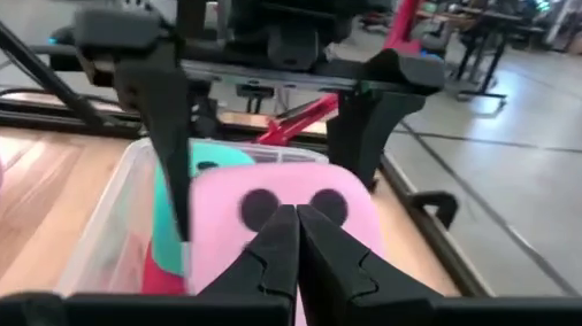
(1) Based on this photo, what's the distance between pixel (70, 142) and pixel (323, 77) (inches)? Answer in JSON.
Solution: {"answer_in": 21.0}
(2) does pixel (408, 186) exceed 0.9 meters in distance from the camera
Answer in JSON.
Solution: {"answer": false}
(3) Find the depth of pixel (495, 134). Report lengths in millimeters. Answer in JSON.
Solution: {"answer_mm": 3599}
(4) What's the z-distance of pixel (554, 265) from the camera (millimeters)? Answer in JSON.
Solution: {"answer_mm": 2012}
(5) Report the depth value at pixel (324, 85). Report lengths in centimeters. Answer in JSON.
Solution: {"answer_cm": 20.0}
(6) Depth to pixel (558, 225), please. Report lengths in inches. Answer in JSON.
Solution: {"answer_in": 93.1}
